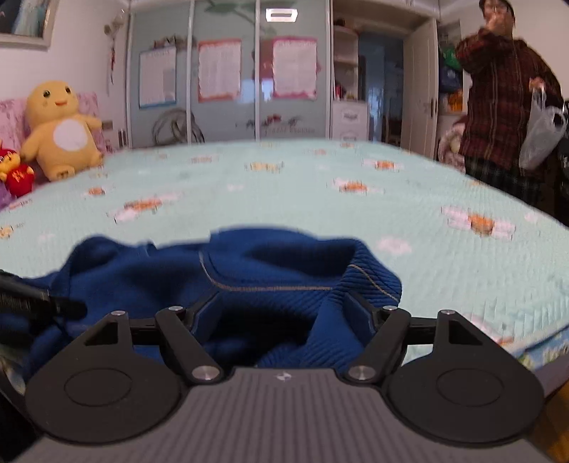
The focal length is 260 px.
Query: What's the depth to point [329, 69] (meters)?
Result: 2.18 m
Query: How far is point [450, 251] from where the picture was taken (meters)?
Result: 0.34 m
Query: distance camera point [229, 110]
Use meters.
Result: 2.32 m
Query: Tell me how far into the scene point [171, 138] sits, measured from the camera. Use meters.
Result: 2.36 m
Query: Range to point [409, 305] (meters)?
Result: 0.24 m
Query: Where along the depth axis is point [117, 78], counting from the camera (meters)?
Result: 1.88 m
